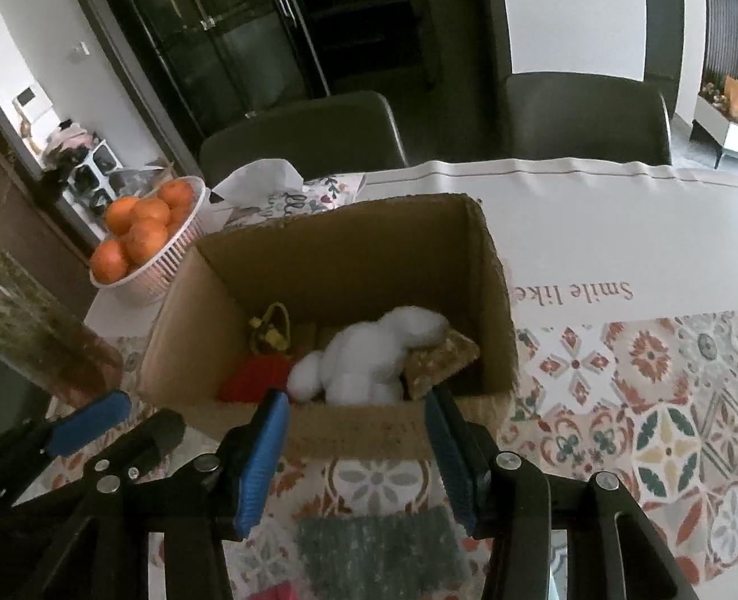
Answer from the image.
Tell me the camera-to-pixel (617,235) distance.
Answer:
13.9 inches
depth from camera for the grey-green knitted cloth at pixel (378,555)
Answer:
8.3 inches
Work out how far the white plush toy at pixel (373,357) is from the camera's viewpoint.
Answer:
10.0 inches
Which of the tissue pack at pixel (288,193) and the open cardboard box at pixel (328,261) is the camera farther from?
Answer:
the tissue pack
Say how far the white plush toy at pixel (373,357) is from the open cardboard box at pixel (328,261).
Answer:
3.4 inches
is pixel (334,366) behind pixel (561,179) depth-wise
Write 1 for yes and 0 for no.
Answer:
0
